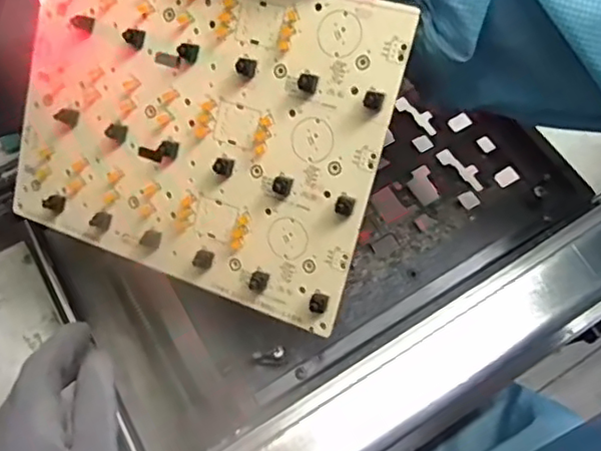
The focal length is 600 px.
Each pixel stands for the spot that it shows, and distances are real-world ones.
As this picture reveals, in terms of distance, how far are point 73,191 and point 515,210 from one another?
0.283 meters

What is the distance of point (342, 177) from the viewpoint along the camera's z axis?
29.6cm

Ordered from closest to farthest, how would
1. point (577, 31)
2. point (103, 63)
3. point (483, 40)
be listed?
point (577, 31) < point (483, 40) < point (103, 63)

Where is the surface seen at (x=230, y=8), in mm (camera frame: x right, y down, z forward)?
(-36, -112, 303)

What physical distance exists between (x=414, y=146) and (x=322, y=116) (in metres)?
0.150

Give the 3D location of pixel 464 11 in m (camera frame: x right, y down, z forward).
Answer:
(0.074, -0.097, 0.265)

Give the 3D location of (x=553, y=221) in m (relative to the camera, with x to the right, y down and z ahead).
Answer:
(0.167, -0.003, 0.395)

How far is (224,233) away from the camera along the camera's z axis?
324mm

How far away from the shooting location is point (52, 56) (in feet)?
1.135

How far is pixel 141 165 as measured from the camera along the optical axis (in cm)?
33.6

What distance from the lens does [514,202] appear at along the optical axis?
404 millimetres

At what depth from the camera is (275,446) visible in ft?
1.096

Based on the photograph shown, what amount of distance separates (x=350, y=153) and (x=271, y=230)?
0.192 ft

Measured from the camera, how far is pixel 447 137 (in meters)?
0.427

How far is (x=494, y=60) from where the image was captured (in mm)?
311

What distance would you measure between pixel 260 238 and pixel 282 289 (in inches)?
1.15

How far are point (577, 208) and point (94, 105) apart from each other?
31.6 centimetres

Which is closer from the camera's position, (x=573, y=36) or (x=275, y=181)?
(x=573, y=36)

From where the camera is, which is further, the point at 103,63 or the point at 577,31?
the point at 103,63

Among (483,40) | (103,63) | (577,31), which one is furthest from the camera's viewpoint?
(103,63)

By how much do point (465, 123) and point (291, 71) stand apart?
0.601 feet

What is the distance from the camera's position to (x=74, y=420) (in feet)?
1.018
